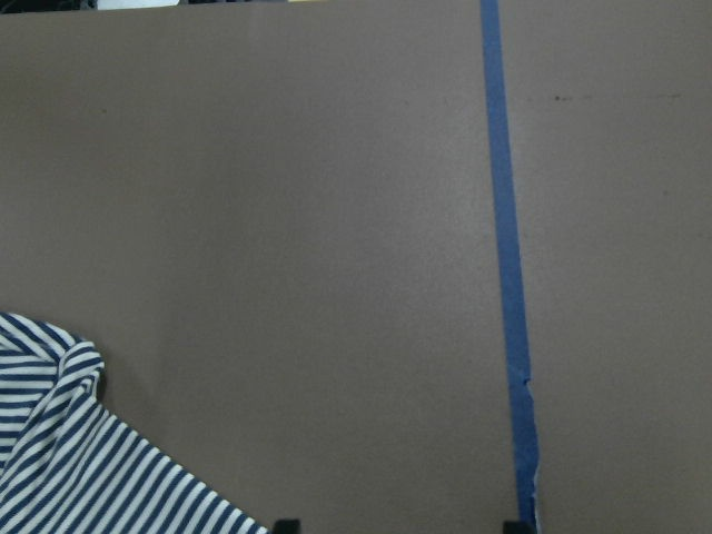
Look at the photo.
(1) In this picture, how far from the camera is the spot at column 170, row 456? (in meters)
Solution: 0.218 m.
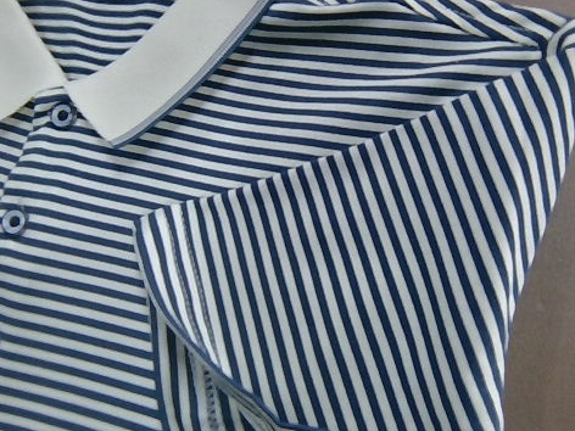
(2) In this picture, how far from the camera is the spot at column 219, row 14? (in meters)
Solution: 0.234 m.
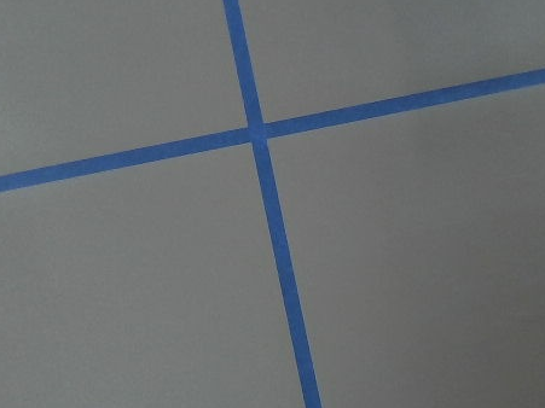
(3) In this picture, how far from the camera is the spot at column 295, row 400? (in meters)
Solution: 0.347 m.
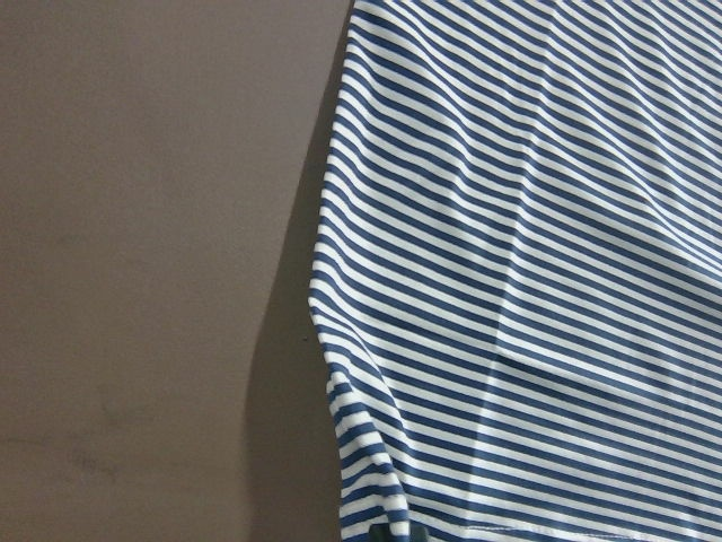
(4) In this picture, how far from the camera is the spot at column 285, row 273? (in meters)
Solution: 0.189 m.
